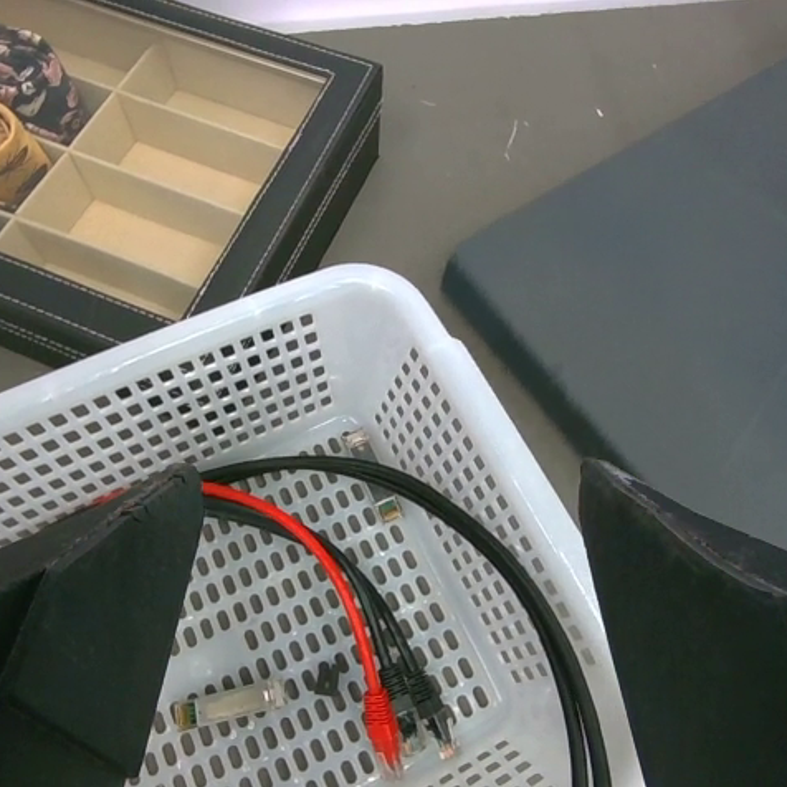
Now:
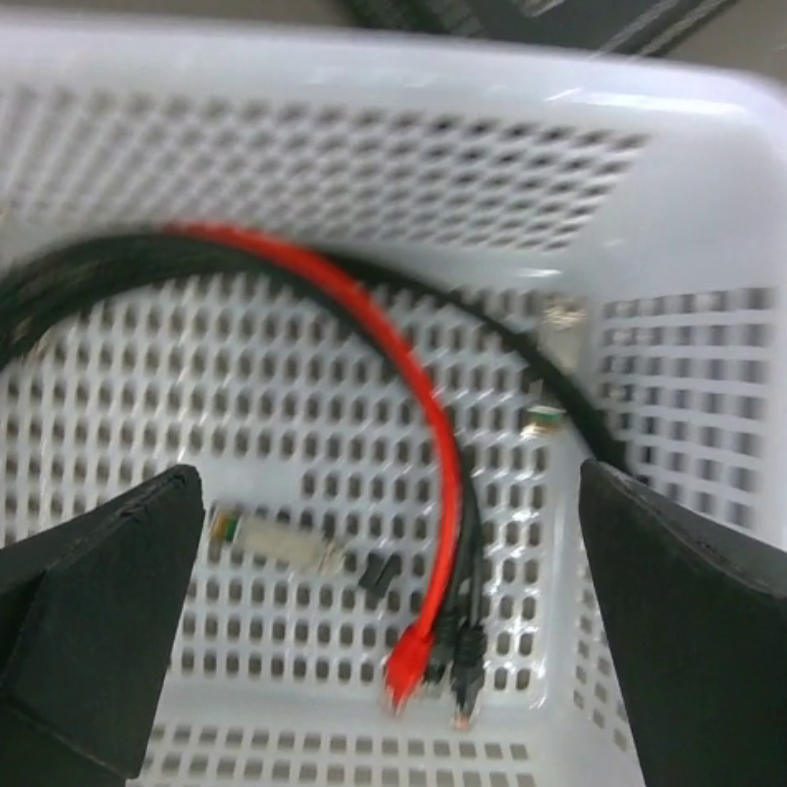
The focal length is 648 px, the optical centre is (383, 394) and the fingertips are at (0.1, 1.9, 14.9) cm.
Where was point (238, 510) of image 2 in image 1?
[192, 698]
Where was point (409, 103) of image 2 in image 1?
[180, 356]
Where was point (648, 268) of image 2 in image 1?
[373, 381]
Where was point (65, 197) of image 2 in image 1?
out of view
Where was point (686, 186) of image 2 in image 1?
[350, 327]
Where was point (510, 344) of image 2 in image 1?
[335, 473]
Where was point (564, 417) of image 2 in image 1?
[397, 499]
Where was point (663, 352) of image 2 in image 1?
[407, 419]
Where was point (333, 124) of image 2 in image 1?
[149, 390]
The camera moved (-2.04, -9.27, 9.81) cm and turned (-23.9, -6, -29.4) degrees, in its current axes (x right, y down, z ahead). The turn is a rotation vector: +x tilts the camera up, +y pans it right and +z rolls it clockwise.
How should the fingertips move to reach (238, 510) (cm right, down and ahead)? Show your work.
In image 1: (192, 698)
Lens distortion: small
Without the rotation = (192, 698) rotated by (23.9, 6, 29.4) degrees = (225, 314)
Shift in y = 314 − 510 = -196 px
Pixels from centre = 314 − 394 = -80 px
Depth = (focal length × move down − pixels from centre × move ahead) ÷ shift = (648 × (-9.27) − (-80) × 9.81) ÷ (-196) = (-6006.96 − (-784.8)) ÷ (-196) = -5222.16 ÷ (-196) = 26.6 cm
Right of the camera = (x − centre x) × depth ÷ focal length = (238 − 383) × 26.6 ÷ 648 = -6.0 cm
Down from the camera = (y − centre y) × depth ÷ focal length = (510 − 394) × 26.6 ÷ 648 = 4.8 cm
Offset = (right, down, depth) − fingertips = (-6.0, 4.8, 26.6) − (0.1, 1.9, 14.9) = (-6.1, 2.9, 11.7) cm
Between the fingers? no
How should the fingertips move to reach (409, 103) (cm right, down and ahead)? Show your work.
In image 1: (180, 356)
Lens distortion: small
Without the rotation = (180, 356) rotated by (23.9, 6, 29.4) degrees = (350, -18)
Shift in y = -18 − 103 = -121 px
Pixels from centre = -18 − 394 = -412 px
Depth = (focal length × move down − pixels from centre × move ahead) ÷ shift = (648 × (-9.27) − (-412) × 9.81) ÷ (-121) = (-6006.96 − (-4041.72)) ÷ (-121) = -1965.24 ÷ (-121) = 16.2 cm
Right of the camera = (x − centre x) × depth ÷ focal length = (409 − 383) × 16.2 ÷ 648 = 0.7 cm
Down from the camera = (y − centre y) × depth ÷ focal length = (103 − 394) × 16.2 ÷ 648 = -7.3 cm
Offset = (right, down, depth) − fingertips = (0.7, -7.3, 16.2) − (0.1, 1.9, 14.9) = (0.6, -9.2, 1.3) cm
Between the fingers? no
